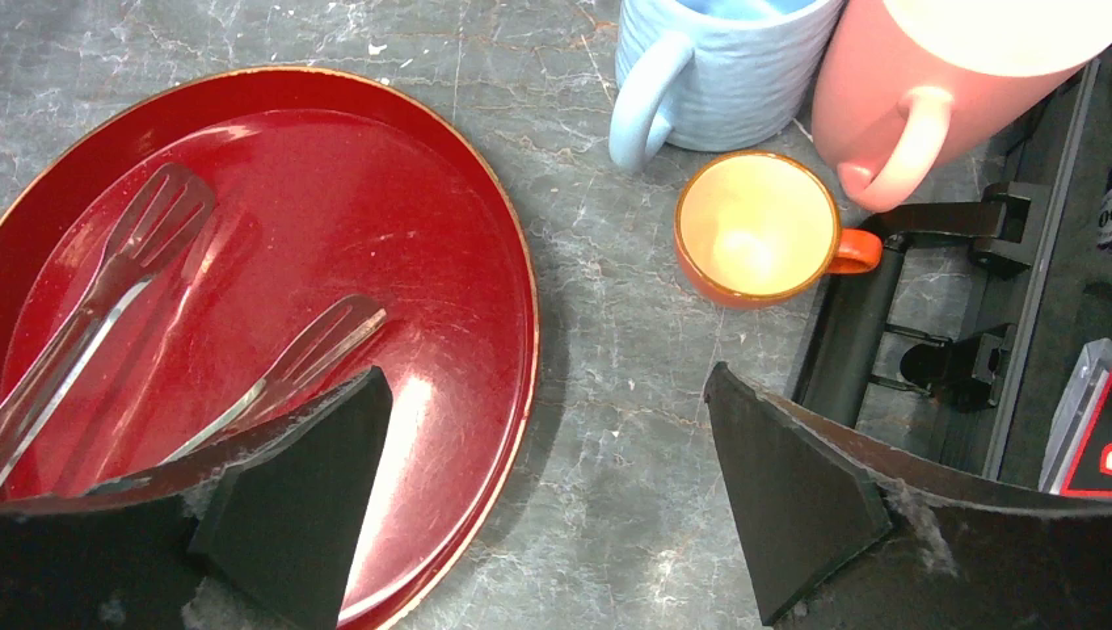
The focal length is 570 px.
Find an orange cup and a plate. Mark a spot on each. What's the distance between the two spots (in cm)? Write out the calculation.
Orange cup: pixel (762, 239), depth: about 22.8 cm
Plate: pixel (365, 209), depth: about 30.3 cm
Gap in the image plane: about 18.7 cm
Depth gap = 30.3 - 22.8 = 7.5 cm
Distance = sqrt(gap in the image plane^2 + depth gap^2) = sqrt(18.7^2 + 7.5^2) = 20.1 cm
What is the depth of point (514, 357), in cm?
27.3
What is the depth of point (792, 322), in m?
0.27
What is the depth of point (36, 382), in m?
0.26
